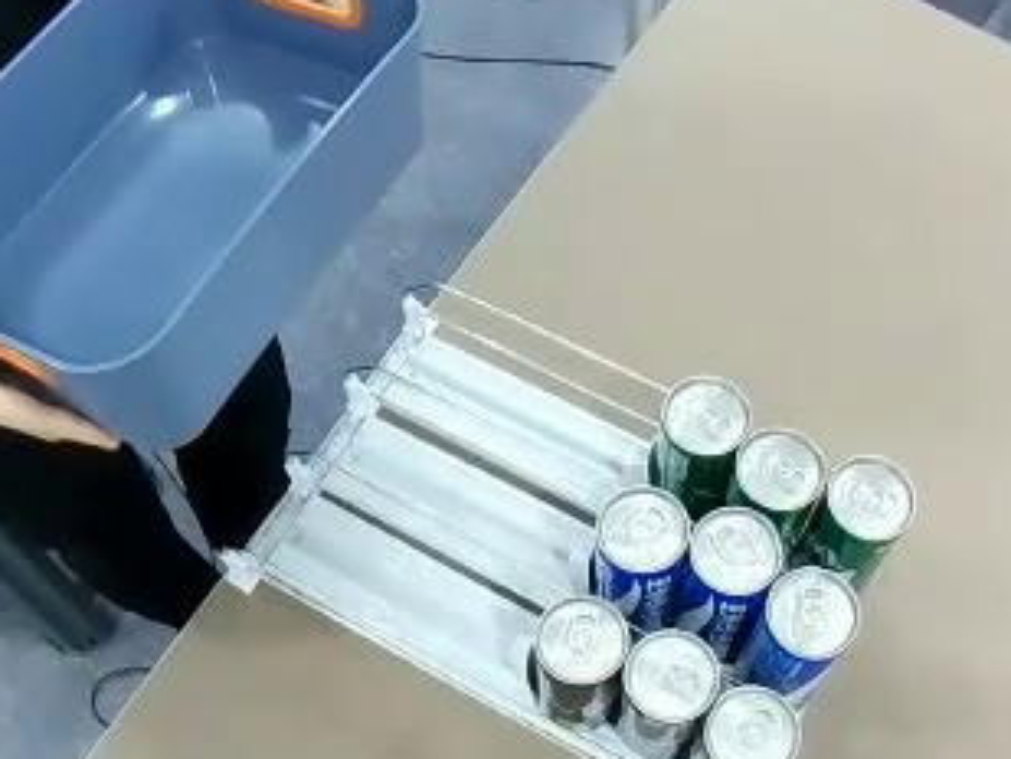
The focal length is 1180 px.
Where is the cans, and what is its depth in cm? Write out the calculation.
Location: (724, 597)
Edges: (688, 562), (765, 598)
Apparent size = √((765 - 688)² + (598 - 562)²) = 85 px
True size ≈ 4.7 cm
Distance = focal length · true size / apparent size = 1180 · 4.7 / 85 = 65.2 cm
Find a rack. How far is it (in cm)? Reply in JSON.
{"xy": [430, 459], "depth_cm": 82.0}
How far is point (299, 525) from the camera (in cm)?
81.1
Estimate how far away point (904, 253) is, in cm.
85.3
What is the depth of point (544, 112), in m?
2.12
